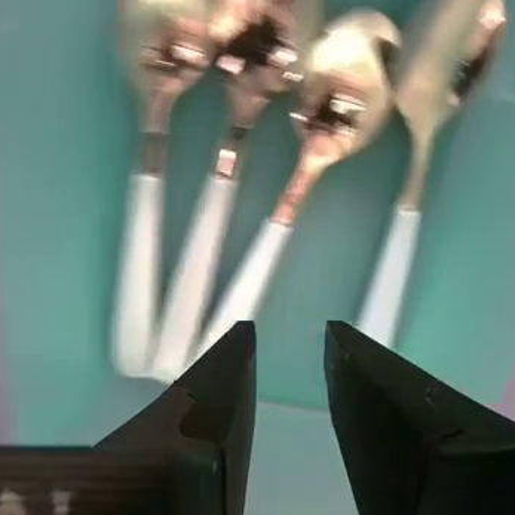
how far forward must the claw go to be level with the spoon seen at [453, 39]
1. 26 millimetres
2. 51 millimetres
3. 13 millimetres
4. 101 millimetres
2
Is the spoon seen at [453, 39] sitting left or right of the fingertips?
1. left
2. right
2
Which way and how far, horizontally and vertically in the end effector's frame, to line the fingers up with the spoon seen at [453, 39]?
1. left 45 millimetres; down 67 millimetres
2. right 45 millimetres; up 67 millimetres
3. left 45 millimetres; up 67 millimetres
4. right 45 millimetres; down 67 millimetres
2
